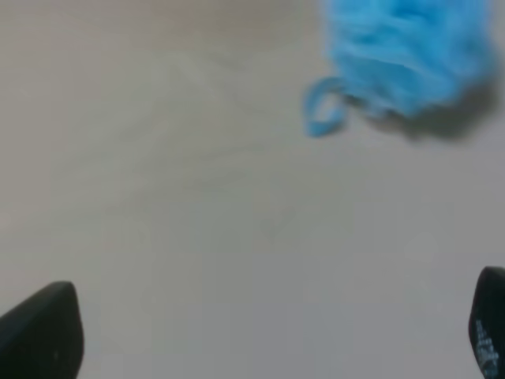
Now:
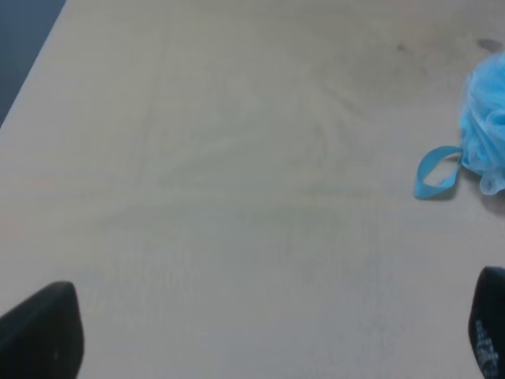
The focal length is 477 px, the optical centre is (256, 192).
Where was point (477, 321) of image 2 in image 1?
on the gripper
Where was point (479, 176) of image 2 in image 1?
[365, 100]
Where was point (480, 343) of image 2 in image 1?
on the gripper
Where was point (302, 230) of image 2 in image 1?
[207, 201]
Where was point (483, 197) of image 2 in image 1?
[373, 120]
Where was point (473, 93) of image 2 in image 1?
[338, 18]
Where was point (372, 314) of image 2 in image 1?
[294, 265]
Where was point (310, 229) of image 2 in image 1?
[214, 197]
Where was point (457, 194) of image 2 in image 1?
[348, 123]
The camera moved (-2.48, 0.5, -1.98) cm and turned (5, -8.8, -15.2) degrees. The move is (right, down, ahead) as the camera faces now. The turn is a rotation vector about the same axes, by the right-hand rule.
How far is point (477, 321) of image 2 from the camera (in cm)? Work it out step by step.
Same point in image 1: it moves with the camera, so can't triangulate
Depth by eye ≈ 12.1 cm
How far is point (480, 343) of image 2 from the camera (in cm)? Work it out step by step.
Same point in image 1: it moves with the camera, so can't triangulate
Depth by eye ≈ 12.0 cm
